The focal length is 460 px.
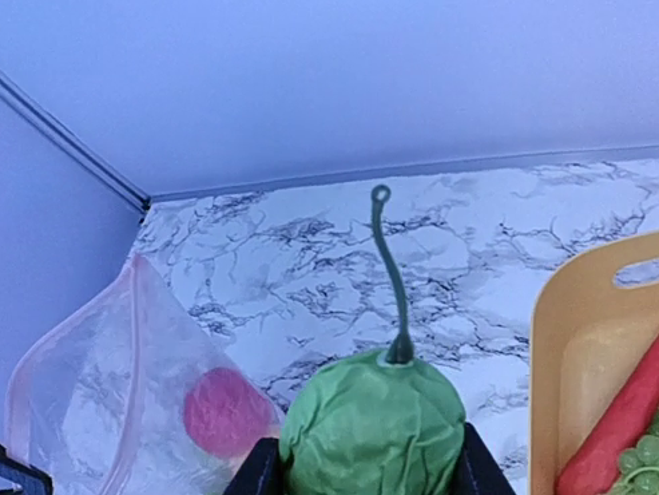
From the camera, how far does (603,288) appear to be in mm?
296

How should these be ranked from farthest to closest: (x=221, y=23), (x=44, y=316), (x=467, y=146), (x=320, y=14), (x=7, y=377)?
(x=44, y=316), (x=7, y=377), (x=467, y=146), (x=221, y=23), (x=320, y=14)

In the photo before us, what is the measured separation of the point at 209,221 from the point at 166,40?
0.301m

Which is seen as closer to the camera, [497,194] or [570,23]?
[570,23]

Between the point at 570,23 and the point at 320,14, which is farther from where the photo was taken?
the point at 320,14

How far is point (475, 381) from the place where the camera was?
38.1cm

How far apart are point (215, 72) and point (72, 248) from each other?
1.559 ft

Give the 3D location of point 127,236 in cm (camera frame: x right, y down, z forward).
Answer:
(-40.4, -1.9, 86.6)

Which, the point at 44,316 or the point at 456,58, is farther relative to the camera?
the point at 44,316

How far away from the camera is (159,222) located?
0.782 meters

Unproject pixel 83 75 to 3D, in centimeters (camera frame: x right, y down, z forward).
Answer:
(-36.3, -24.5, 57.7)

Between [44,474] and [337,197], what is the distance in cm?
45.5

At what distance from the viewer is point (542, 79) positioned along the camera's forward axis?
15.06 inches

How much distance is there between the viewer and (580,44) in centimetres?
33.2

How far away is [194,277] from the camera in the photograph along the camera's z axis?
25.70 inches

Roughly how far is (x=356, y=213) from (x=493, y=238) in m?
0.177

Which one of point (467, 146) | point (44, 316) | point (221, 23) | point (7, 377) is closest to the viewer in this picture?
point (221, 23)

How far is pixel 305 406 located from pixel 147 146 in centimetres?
71.2

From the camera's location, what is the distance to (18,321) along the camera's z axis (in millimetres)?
667

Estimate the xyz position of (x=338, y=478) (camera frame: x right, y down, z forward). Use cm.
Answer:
(0.1, 4.1, 7.5)

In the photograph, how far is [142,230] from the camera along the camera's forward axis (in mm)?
800

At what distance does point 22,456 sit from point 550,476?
0.335 m

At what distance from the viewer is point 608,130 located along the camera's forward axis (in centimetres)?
40.5
